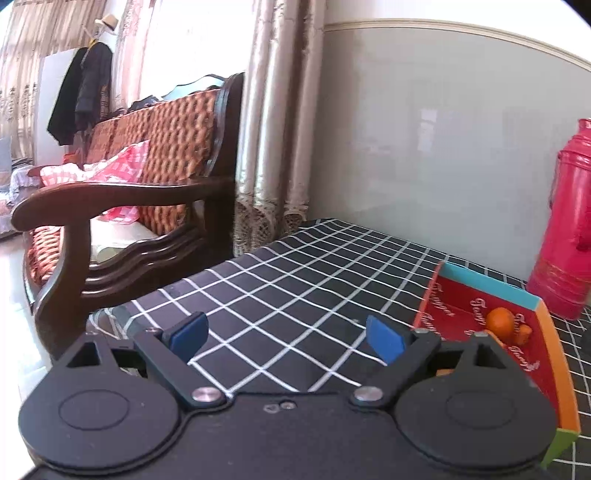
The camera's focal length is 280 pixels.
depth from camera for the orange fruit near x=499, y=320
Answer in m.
Looks like 0.25 m.
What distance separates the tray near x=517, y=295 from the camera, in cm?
Depth: 26 cm.
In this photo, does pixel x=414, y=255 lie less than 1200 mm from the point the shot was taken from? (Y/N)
Y.
